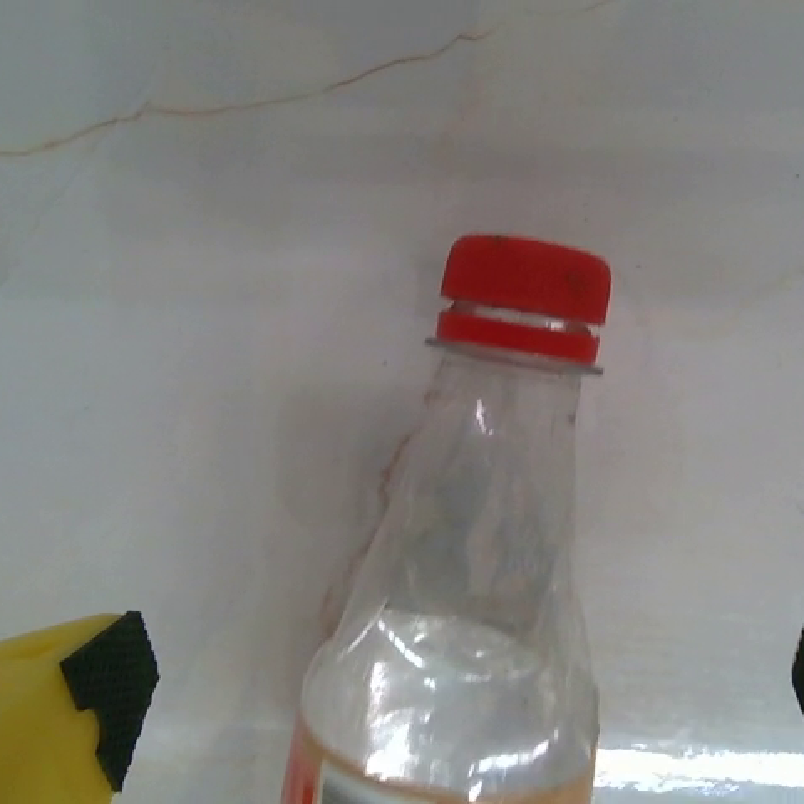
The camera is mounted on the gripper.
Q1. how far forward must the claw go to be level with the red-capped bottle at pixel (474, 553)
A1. 2.1 inches

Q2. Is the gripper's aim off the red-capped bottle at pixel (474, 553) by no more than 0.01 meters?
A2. no

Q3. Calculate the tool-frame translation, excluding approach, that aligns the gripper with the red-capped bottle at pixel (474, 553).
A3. 0.1 inches to the right; 1.0 inches down

